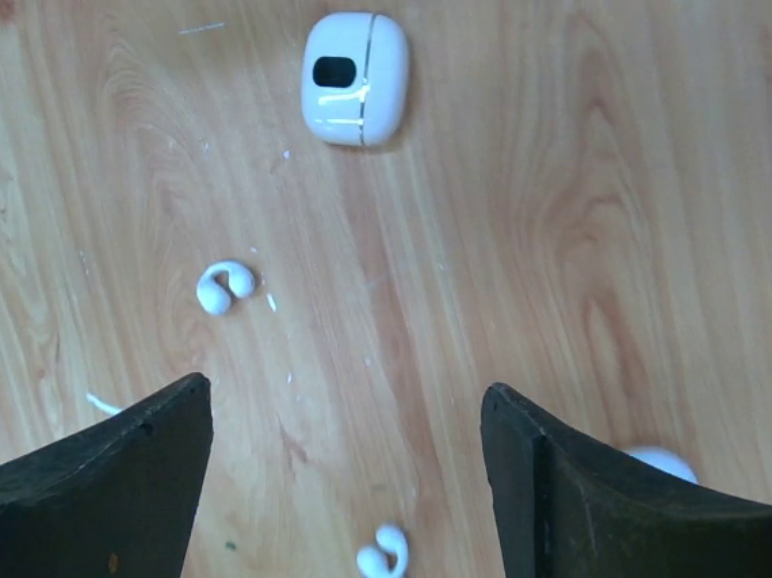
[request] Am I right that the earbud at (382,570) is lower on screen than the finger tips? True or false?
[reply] True
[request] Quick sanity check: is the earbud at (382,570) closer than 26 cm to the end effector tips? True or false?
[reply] True
